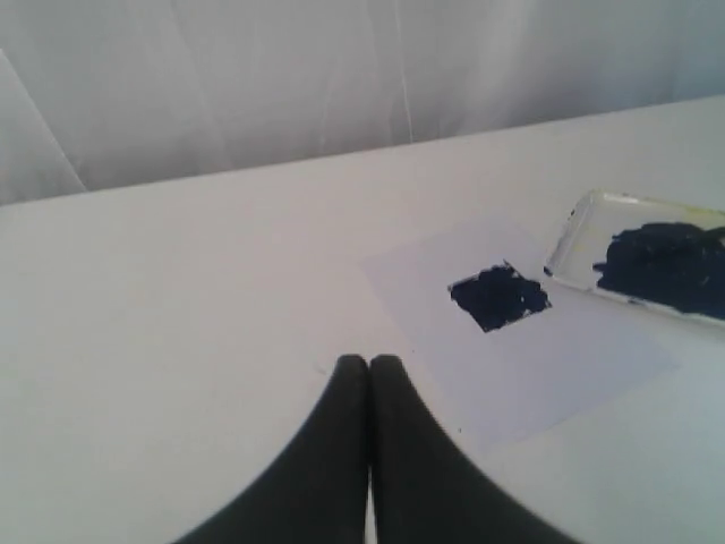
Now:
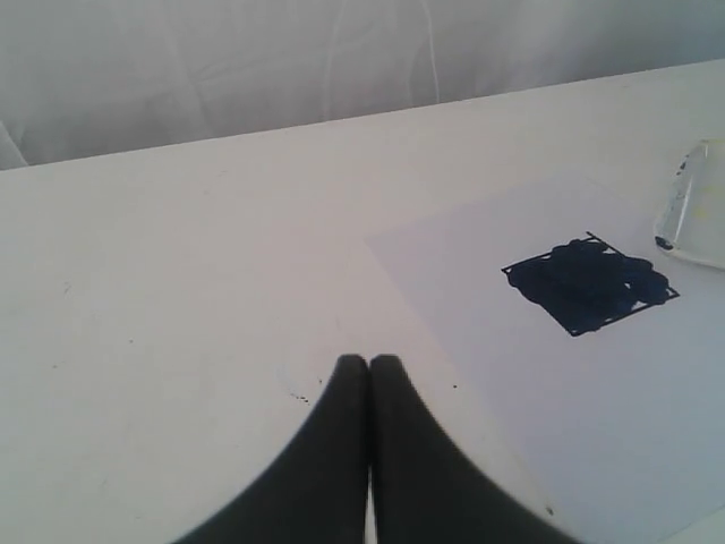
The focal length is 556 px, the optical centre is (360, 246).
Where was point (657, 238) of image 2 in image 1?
[545, 268]
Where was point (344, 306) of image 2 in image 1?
[346, 314]
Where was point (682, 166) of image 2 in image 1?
[572, 212]
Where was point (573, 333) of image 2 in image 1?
[485, 330]
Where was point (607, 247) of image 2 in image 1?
[514, 272]
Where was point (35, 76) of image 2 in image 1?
[94, 123]
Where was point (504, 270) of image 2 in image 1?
[448, 287]
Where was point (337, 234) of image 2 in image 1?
[337, 259]
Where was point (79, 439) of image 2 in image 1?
[191, 400]
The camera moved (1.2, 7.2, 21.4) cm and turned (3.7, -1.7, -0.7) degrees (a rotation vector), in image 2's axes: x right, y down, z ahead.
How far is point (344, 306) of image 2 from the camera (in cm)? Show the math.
Match in image 1: (346, 314)
Lens distortion: small
With the camera's turn undone = (346, 314) rotated by (-3.7, 1.7, 0.7) degrees = (361, 351)
Parallax in y = 351 - 306 = 45 px
Pixels from centre = 351 - 246 = 105 px
Depth = (focal length · move down - pixels from centre · move ahead) / parallax = (556 · 7.2 - 105 · 21.4) / 45 = (4003.2 - 2247) / 45 = 1756.2 / 45 = 39.0 cm
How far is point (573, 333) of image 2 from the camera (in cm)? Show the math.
Match in image 1: (485, 330)
Lens distortion: small
With the camera's turn undone = (485, 330) rotated by (-3.7, 1.7, 0.7) degrees = (503, 370)
Parallax in x = 503 - 573 = -70 px
Pixels from centre = 503 - 360 = 143 px
Depth = (focal length · move right - pixels from centre · move ahead) / parallax = (556 · 1.2 - 143 · 21.4) / (-70) = (667.2 - 3060.2) / (-70) = -2393 / (-70) = 34.2 cm
